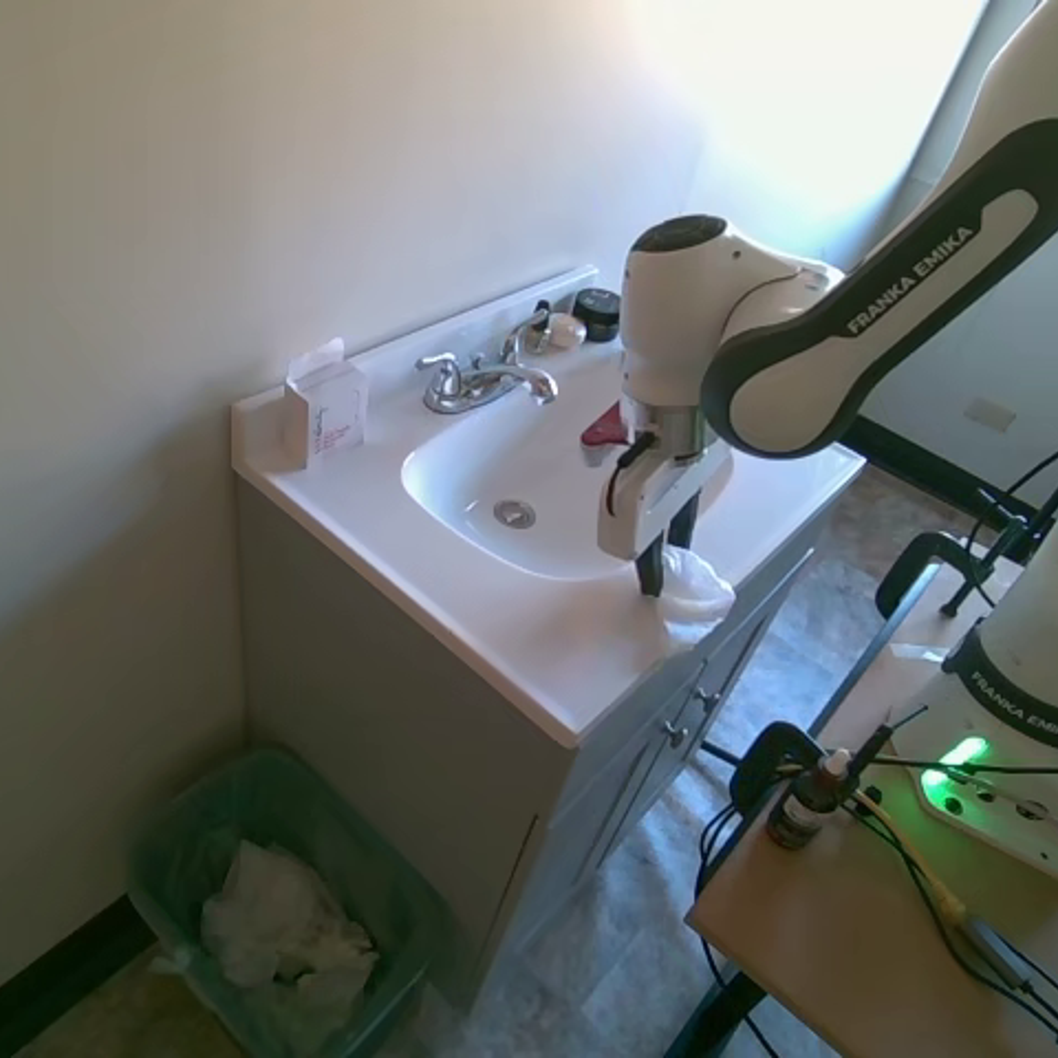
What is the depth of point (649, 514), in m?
0.730
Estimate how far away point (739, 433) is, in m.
0.592
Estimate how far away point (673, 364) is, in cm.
66.9
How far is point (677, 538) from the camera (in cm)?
85.4
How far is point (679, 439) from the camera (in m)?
0.708
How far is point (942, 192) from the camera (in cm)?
50.3
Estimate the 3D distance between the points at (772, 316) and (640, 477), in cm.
16.9
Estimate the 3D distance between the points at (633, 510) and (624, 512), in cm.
0.8
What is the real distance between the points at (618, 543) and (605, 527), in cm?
1.7
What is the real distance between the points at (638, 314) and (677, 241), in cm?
5.9
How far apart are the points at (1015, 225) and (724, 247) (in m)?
0.185
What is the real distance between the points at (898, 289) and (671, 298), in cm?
16.2
